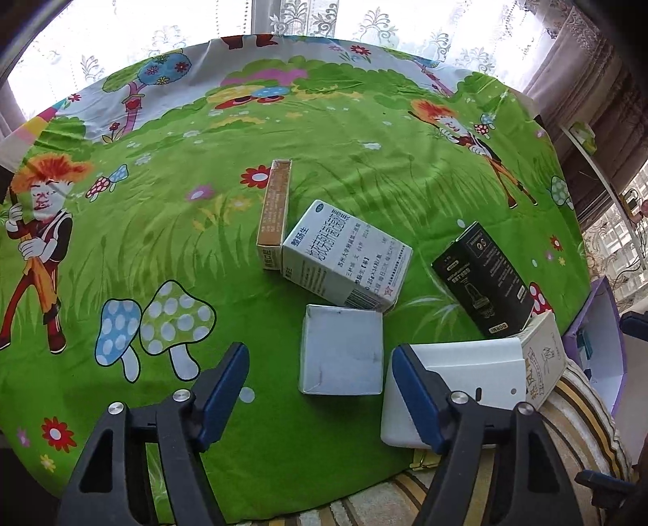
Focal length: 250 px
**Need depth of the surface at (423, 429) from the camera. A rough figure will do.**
roughly 3 inches

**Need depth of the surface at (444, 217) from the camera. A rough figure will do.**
roughly 8 inches

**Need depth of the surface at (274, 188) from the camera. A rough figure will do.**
roughly 6 inches

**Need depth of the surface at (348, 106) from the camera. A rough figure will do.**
roughly 11 inches

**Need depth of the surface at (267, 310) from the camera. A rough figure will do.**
roughly 6 inches

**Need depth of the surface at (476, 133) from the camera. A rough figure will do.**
roughly 13 inches

